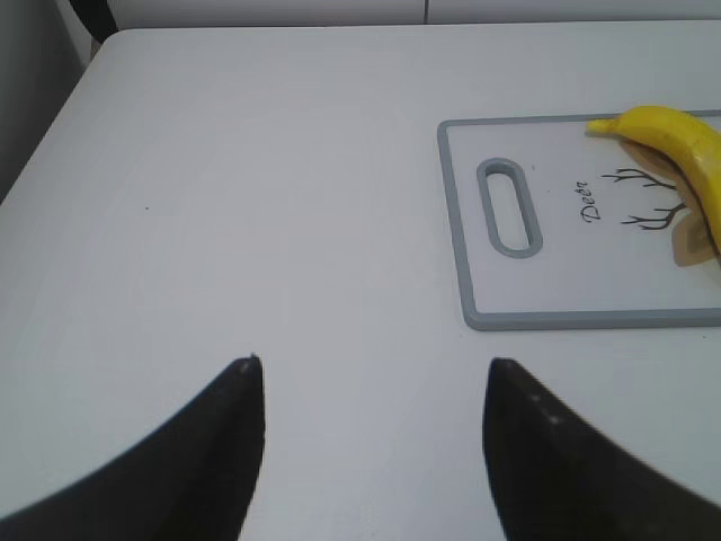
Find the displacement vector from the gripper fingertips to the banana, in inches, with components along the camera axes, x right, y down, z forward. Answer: (10.0, -5.1, 13.3)
